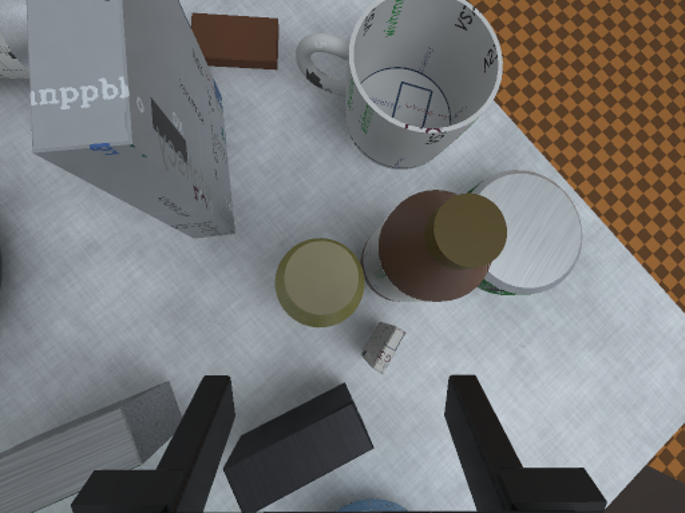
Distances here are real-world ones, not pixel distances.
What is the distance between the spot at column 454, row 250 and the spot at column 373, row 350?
10.8 cm
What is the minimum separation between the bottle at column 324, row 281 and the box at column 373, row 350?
2.7 cm
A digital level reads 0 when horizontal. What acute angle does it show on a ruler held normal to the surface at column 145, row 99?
0 degrees
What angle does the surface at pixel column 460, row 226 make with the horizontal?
0 degrees
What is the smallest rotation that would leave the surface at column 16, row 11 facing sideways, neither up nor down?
61 degrees
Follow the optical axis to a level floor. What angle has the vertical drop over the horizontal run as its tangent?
82 degrees
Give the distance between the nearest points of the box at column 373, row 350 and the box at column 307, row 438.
2.2 cm
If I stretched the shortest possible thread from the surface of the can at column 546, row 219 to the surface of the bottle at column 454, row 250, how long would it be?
0.9 cm
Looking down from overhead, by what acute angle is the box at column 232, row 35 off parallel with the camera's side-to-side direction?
1 degree
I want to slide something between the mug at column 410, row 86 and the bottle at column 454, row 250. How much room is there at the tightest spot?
3.8 cm
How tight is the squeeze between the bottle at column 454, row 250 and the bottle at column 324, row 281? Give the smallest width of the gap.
1.1 cm
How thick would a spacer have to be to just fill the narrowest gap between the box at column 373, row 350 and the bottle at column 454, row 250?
1.6 cm
